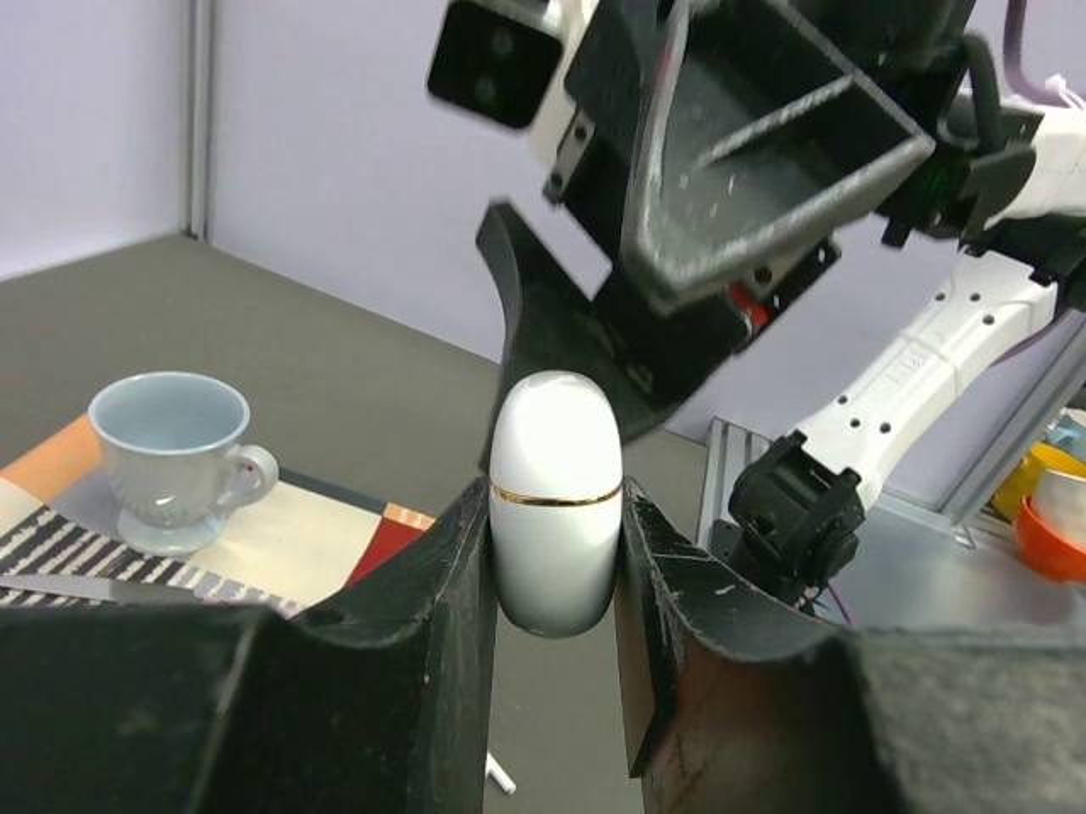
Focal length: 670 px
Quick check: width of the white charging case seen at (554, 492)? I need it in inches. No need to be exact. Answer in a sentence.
The physical width of the white charging case seen at (554, 492) comes out to 1 inch.
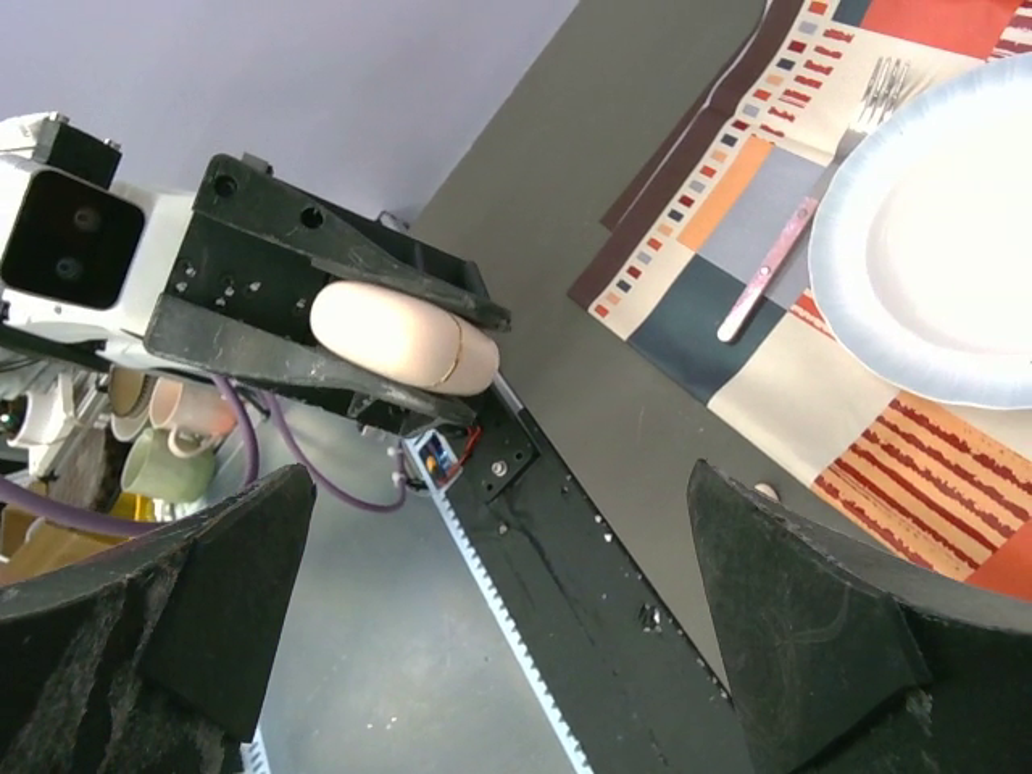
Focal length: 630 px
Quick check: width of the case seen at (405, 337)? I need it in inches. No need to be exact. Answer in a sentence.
The physical width of the case seen at (405, 337) comes out to 1 inch.
